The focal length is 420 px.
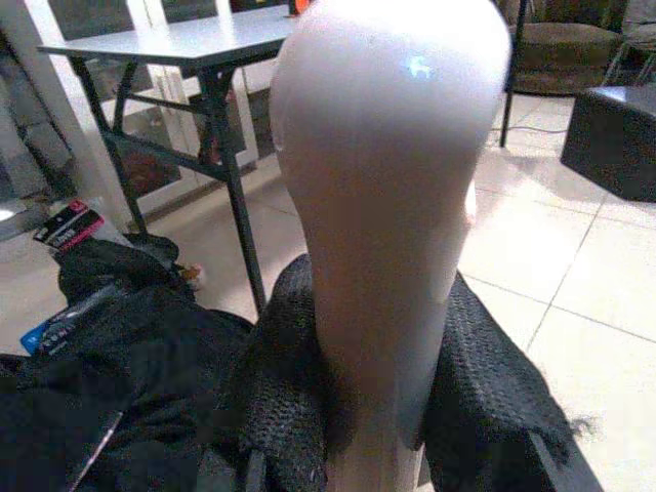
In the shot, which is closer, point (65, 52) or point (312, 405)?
point (312, 405)

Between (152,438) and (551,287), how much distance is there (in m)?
1.018

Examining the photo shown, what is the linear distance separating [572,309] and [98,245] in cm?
115.3

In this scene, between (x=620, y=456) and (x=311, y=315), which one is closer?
(x=311, y=315)

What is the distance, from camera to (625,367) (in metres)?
0.901

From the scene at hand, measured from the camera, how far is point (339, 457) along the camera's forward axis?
0.231ft

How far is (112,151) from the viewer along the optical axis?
1.163m

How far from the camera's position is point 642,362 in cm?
90.8

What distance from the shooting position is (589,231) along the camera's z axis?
1.325 metres

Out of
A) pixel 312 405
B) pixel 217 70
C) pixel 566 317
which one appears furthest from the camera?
pixel 566 317

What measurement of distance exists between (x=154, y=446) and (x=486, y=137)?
64.0cm

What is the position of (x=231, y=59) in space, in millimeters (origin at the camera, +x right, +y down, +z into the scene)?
(-163, -302, 671)

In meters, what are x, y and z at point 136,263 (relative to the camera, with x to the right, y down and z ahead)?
(-0.437, 0.037, 0.934)

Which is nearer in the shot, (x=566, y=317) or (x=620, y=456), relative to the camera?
(x=620, y=456)

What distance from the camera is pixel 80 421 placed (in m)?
0.557

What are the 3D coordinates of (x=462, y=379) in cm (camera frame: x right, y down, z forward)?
(1.9, 1.9, 6.0)

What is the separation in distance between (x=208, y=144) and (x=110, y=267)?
1.159 ft

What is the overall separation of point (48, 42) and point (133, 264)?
0.802 m

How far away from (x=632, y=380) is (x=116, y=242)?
1.172 metres

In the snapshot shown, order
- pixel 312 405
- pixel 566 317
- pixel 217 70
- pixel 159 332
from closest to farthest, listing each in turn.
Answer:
pixel 312 405, pixel 217 70, pixel 159 332, pixel 566 317

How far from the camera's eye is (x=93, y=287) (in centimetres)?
91.5

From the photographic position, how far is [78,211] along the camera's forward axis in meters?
0.943

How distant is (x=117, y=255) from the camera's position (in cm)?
92.9
